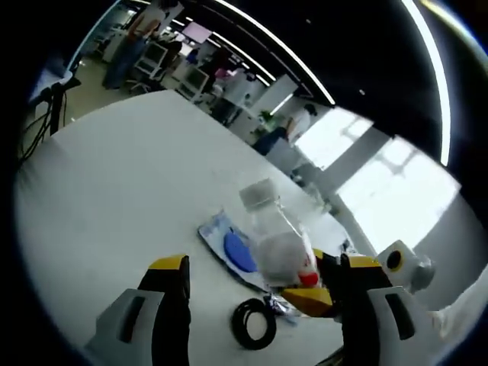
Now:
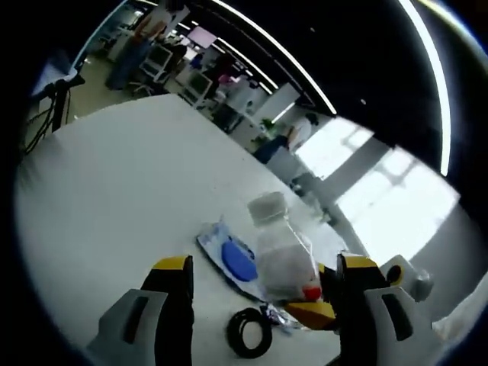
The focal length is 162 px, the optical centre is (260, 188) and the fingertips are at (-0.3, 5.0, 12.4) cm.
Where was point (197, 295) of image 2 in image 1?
[195, 291]
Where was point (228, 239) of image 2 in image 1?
[229, 230]
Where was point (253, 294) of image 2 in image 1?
[256, 285]
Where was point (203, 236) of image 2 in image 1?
[204, 228]
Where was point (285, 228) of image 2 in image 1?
[277, 215]
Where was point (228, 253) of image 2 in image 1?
[230, 245]
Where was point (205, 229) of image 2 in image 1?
[206, 221]
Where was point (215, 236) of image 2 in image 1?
[216, 228]
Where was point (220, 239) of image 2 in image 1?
[222, 230]
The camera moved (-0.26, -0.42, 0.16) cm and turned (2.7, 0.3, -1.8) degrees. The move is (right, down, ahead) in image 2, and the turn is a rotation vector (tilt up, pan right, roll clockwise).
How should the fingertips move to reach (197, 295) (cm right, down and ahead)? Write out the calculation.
In image 1: (195, 291)
Lens distortion: too large to triangulate
Depth by eye ~ 21.2 cm
Right of the camera ~ -10.6 cm
Down from the camera ~ 17.9 cm
Offset = (right, down, depth) - fingertips = (-10.6, 17.9, 21.2) - (-0.3, 5.0, 12.4) = (-10.3, 12.9, 8.8) cm
Would closing now pinch that exact spot? no
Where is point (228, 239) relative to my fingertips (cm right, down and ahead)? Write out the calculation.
In image 1: (229, 230)
Lens distortion: small
Corrected for the turn = (229, 230) rotated by (-2.7, -0.3, 1.8) degrees = (226, 237)
Disparity in x = 226 - 228 = -2 px, too small to triangulate
Depth by eye ~ 36.7 cm
Right of the camera ~ -7.7 cm
Down from the camera ~ 12.1 cm
Offset = (right, down, depth) - fingertips = (-7.7, 12.1, 36.7) - (-0.3, 5.0, 12.4) = (-7.4, 7.1, 24.3) cm
Would closing now pinch that exact spot? no
